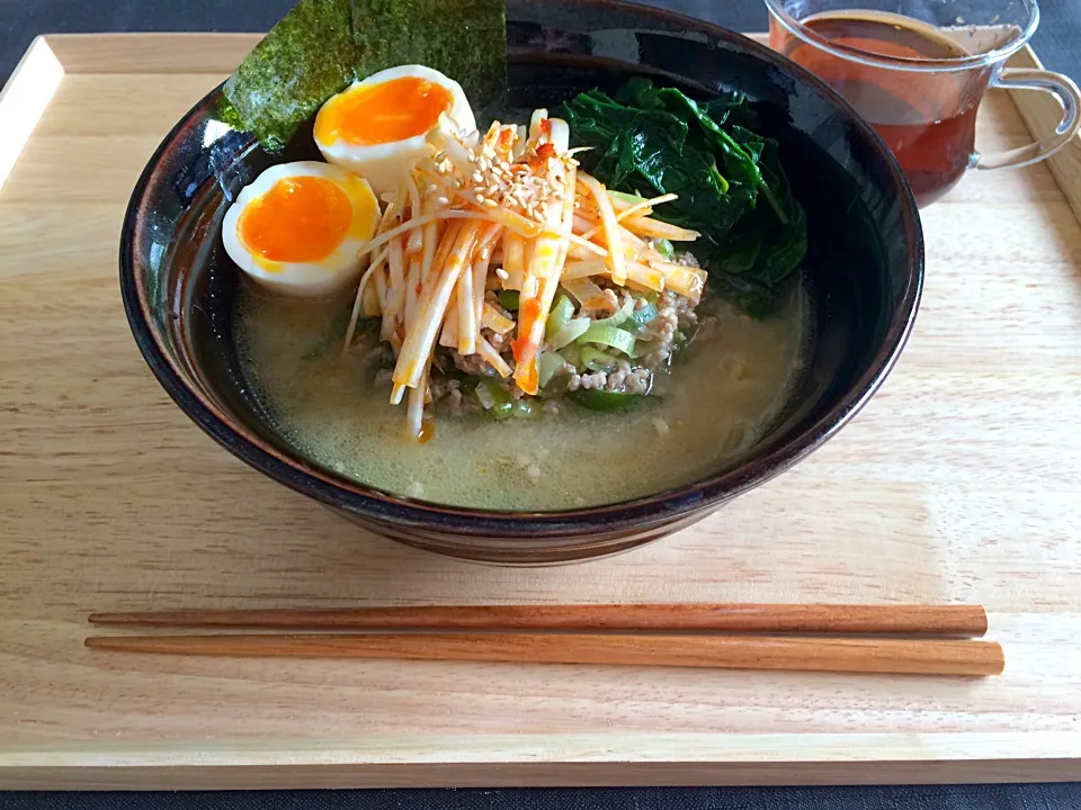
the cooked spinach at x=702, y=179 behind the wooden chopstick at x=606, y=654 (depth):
6.0 centimeters.
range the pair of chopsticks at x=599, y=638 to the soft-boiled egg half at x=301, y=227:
14.2 centimeters.
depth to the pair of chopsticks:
30.2 centimeters.
